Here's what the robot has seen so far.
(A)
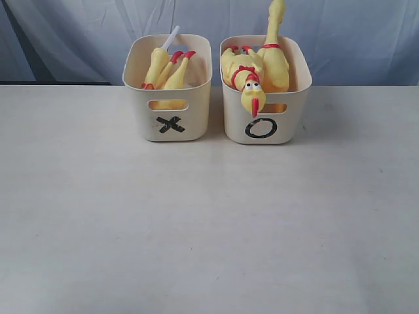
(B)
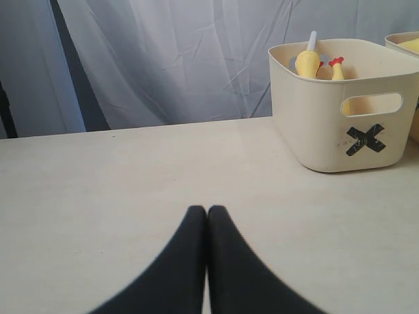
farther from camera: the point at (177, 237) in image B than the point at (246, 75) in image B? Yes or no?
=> No
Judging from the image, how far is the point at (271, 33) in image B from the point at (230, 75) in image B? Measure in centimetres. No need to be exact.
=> 13
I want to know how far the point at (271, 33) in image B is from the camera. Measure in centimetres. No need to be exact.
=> 75
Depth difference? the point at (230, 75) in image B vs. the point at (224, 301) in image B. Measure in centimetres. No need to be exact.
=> 74
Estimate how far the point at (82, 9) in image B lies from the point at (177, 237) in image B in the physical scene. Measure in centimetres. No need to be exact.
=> 83
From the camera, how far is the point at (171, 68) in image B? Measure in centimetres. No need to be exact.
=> 81
